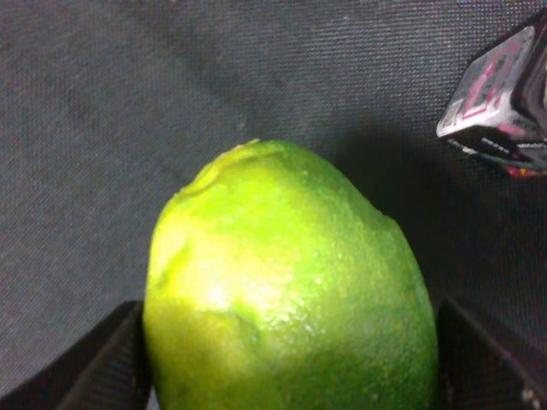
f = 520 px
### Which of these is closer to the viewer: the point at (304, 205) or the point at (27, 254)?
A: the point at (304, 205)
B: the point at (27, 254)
A

